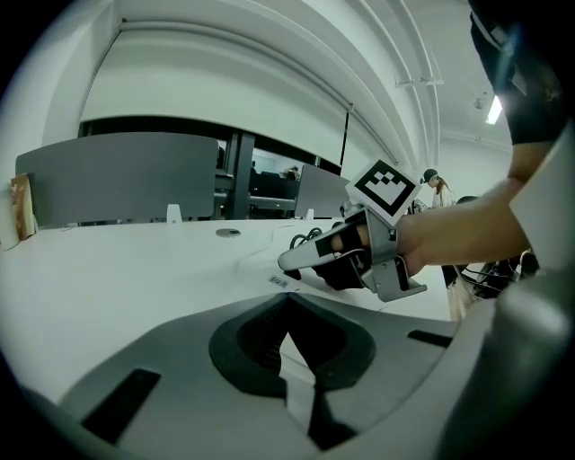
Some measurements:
**Question:** What's the camera's distance to the point at (x=189, y=161)? Report lengths in m. Tell me briefly.
**Answer:** Maybe 0.305 m.

**Question:** Distance of the point at (x=378, y=140) from camera < 3 m? True or false?
**Answer:** true

**Question:** Is the point at (x=284, y=280) or the point at (x=239, y=195) the nearer one? Answer in a sentence.
**Answer:** Pretty sure it's the point at (x=284, y=280).

**Question:** How far off is the point at (x=187, y=304) from whoever took this picture? Report lengths in m. Tell me briefly.
**Answer:** Depth: 0.126 m.

**Question:** I'd like to know the distance between the point at (x=378, y=140) and the point at (x=290, y=260). Report lengths in m. Answer in a sentence.
**Answer:** The distance is about 1.987 m.

**Question:** Check whether the distance from the camera to the point at (x=290, y=260) is below 0.071 m. True or false?
**Answer:** false

**Question:** Guess how far the point at (x=210, y=177) is from the lens. Report lengths in m. Answer in a sentence.
**Answer:** It's roughly 0.355 m from the lens.

**Question:** Straight-line distance, the point at (x=210, y=177) to the point at (x=189, y=161)? Report lengths in m. Tell me briefly.
**Answer:** Roughly 0.077 m in a straight line.

